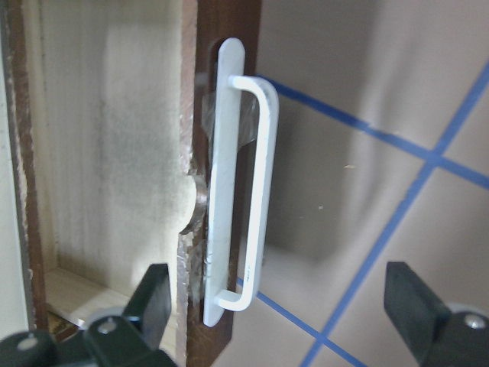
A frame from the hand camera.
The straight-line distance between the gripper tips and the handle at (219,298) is 11.9 cm.
